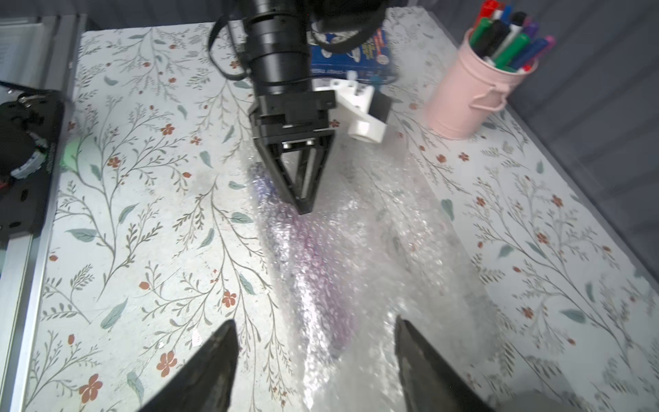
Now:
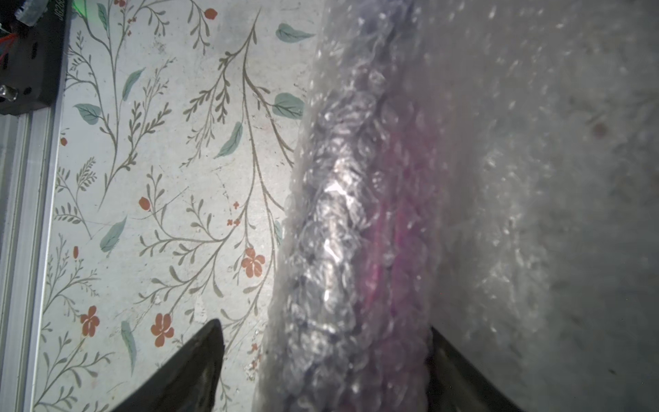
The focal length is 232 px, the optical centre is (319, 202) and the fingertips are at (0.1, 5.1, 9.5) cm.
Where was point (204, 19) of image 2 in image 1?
[183, 177]
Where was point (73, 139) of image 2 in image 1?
[65, 255]
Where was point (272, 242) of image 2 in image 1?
[239, 285]
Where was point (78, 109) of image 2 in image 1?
[71, 233]
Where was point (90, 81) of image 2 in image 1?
[84, 213]
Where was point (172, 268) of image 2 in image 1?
[172, 320]
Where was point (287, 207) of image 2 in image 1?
[246, 265]
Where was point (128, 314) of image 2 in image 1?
[134, 365]
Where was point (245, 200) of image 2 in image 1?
[220, 267]
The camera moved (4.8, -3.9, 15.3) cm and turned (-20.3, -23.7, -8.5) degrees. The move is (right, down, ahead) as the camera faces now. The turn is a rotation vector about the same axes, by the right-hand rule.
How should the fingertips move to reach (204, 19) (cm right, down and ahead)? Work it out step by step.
Same point in image 1: (183, 177)
Lens distortion: small
Without the rotation = (183, 177) rotated by (20.3, 23.7, 8.5) degrees = (295, 83)
Shift in x = 295 - 204 = 91 px
Pixels from centre = 295 - 319 = -24 px
Depth = (focal length · move right - pixels from centre · move ahead) / shift = (232 · 4.8 - (-24) · 15.3) / 91 = (1113.6 - (-367.2)) / 91 = 1480.8 / 91 = 16.3 cm
Right of the camera ≈ -8.0 cm
Down from the camera ≈ -12.0 cm
From the fingertips = (right, down, depth) - fingertips = (-8.0, -12.0, 16.3) - (0.1, 5.1, 9.5) = (-8.1, -17.1, 6.8) cm
Between the fingers? no
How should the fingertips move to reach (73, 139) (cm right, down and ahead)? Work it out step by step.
Same point in image 1: (65, 255)
Lens distortion: small
Without the rotation = (65, 255) rotated by (20.3, 23.7, 8.5) degrees = (217, 146)
Shift in x = 217 - 73 = 144 px
Pixels from centre = 217 - 319 = -102 px
Depth = (focal length · move right - pixels from centre · move ahead) / shift = (232 · 4.8 - (-102) · 15.3) / 144 = (1113.6 - (-1560.6)) / 144 = 2674.2 / 144 = 18.6 cm
Right of the camera ≈ -19.7 cm
Down from the camera ≈ -4.7 cm
From the fingertips = (right, down, depth) - fingertips = (-19.7, -4.7, 18.6) - (0.1, 5.1, 9.5) = (-19.8, -9.8, 9.1) cm
Between the fingers? no
